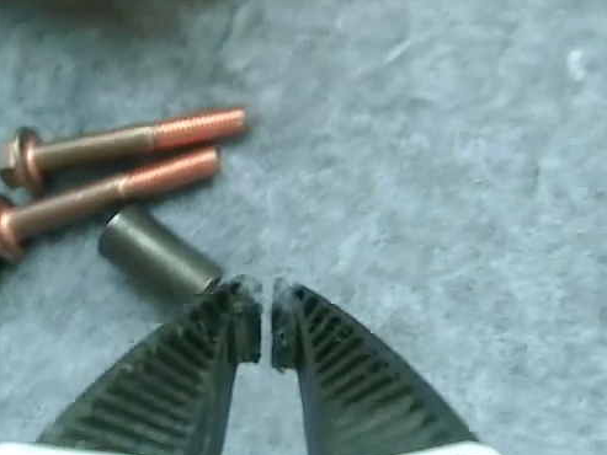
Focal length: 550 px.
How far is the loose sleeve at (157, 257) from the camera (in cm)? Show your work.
True span ≈ 1.8 cm
Opposite edges: (139, 283), (175, 234)
Span in pixels = √((175 − 139)² + (283 − 234)²) = 61 px
Depth = focal length × true span / span in pixels = 550 × 1.8 / 61 = 16.2 cm
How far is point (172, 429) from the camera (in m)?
0.082
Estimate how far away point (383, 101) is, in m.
0.172
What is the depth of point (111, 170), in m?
0.176
